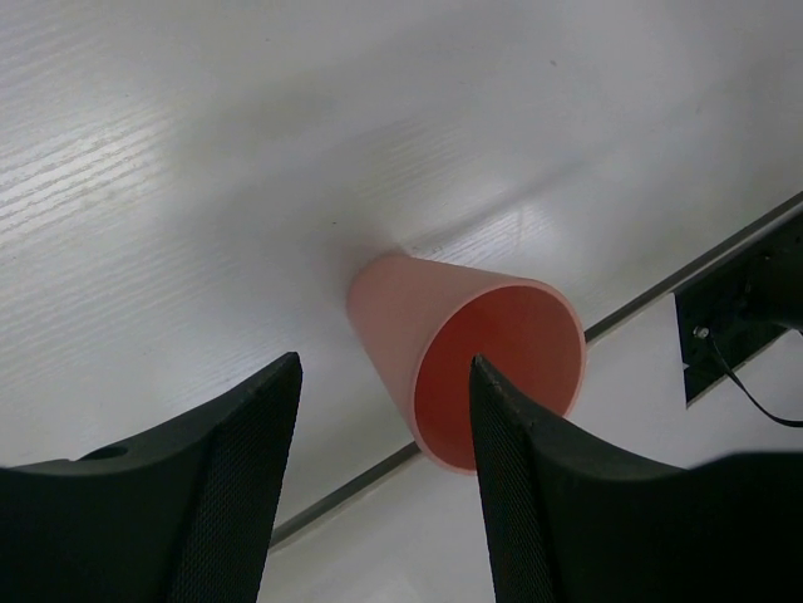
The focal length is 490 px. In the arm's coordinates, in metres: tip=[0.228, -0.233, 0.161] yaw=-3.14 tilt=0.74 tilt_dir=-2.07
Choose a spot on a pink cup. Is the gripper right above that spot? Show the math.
Pink cup: pixel (422, 314)
Where the gripper would land: (286, 274)
Gap right in the image ≈ 0.033 m
Gap up in the image ≈ 0.001 m
Image right, in the arm's axes = (cos(yaw), sin(yaw)) = (cos(-3.14), sin(-3.14)) = (-1.000, -0.002)
Image up, in the arm's axes = (-sin(yaw), cos(yaw)) = (0.002, -1.000)
Move = gap right × image right + gap up × image up = 0.033 × (-1.000, -0.002) + 0.001 × (0.002, -1.000) = (-0.033, -0.001) m
New position = tip + move = (0.228, -0.233) + (-0.033, -0.001) = (0.195, -0.234) m
Length of the move = √((-0.033)² + (-0.001)²) = 0.033 m
Lined up (within 0.02 m)? 0.033 ≥ 0.02, so no
